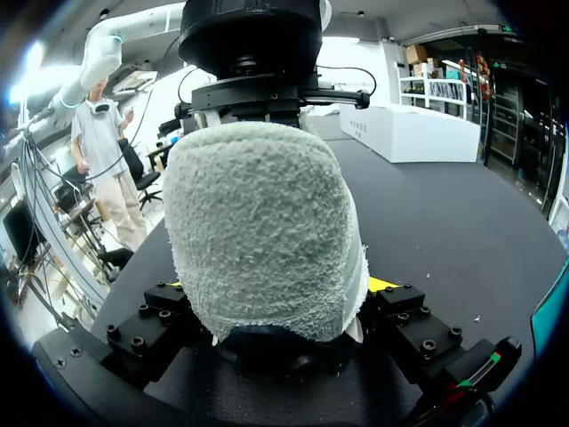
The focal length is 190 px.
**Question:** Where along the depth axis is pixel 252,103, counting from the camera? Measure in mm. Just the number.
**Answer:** 114

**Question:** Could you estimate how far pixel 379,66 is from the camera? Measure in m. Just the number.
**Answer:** 3.005

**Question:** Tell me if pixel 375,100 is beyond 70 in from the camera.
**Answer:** yes

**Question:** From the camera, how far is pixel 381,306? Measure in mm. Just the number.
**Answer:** 65

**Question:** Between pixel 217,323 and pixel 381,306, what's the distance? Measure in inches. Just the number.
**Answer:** 2.6

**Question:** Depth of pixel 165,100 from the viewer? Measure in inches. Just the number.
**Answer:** 131.3

